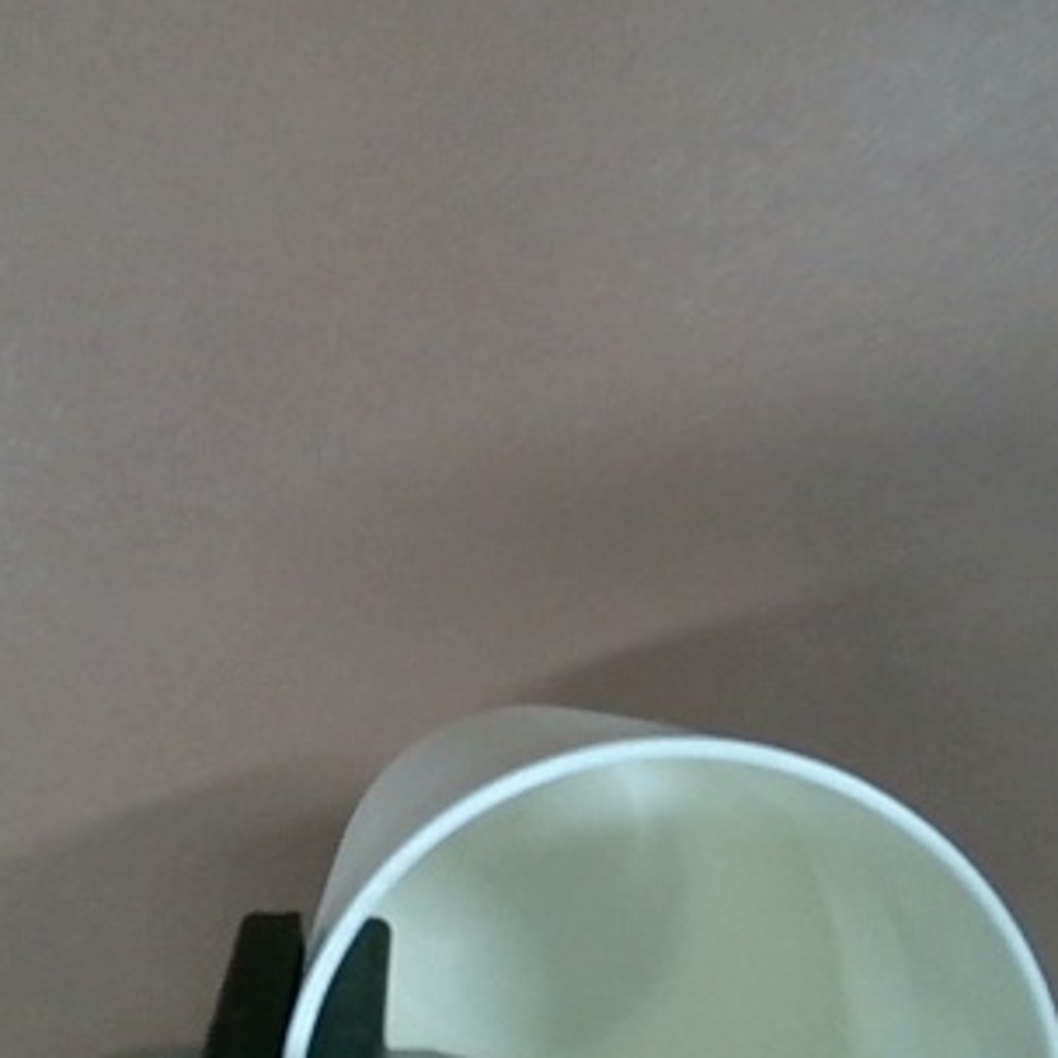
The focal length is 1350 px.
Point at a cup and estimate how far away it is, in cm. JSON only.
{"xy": [704, 927], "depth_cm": 20.2}
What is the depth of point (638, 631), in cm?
26.6
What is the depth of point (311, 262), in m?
0.26
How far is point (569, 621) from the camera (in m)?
0.27
